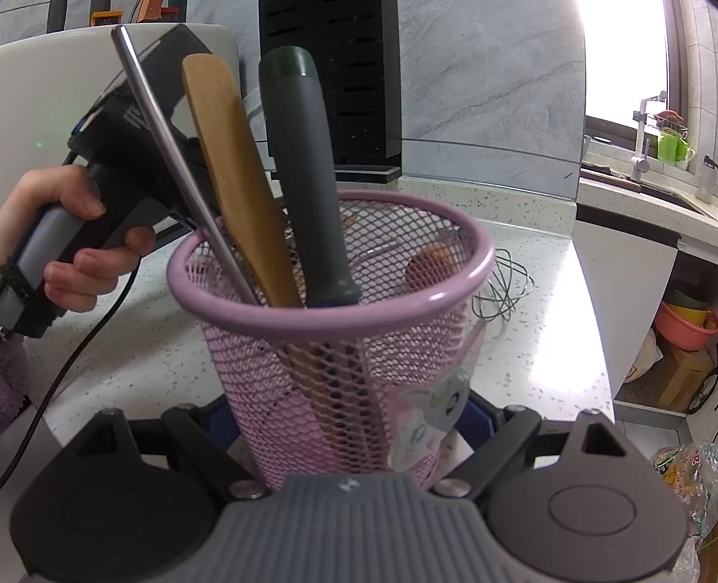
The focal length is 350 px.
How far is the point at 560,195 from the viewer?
333 mm

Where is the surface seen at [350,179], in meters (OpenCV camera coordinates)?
(-0.009, -0.127, 0.377)

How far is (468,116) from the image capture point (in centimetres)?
33.7

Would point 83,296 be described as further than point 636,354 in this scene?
No

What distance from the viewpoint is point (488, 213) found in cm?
36.8

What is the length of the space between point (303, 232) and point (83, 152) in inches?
5.66

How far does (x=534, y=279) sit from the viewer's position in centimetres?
25.8

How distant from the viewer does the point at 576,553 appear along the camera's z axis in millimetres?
35

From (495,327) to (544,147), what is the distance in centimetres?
24.0

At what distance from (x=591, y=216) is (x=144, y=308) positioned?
90.0 cm

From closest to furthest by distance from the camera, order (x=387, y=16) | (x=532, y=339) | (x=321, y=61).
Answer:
(x=532, y=339)
(x=387, y=16)
(x=321, y=61)

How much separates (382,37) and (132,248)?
0.302 m

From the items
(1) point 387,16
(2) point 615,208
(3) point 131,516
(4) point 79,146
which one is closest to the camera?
(3) point 131,516

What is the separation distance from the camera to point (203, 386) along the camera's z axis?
0.553 feet

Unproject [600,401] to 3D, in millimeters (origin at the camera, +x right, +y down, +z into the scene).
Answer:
(128, 57, 144)

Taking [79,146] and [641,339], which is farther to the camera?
[641,339]

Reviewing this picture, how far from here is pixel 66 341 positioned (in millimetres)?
200

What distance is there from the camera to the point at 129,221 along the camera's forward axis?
15.4 centimetres

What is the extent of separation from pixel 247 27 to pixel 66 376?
0.479 metres

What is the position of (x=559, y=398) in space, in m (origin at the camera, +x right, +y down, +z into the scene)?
(0.103, 0.054, 0.151)

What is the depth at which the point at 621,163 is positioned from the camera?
987mm

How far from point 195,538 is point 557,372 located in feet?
0.612

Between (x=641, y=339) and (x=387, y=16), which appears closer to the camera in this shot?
(x=387, y=16)
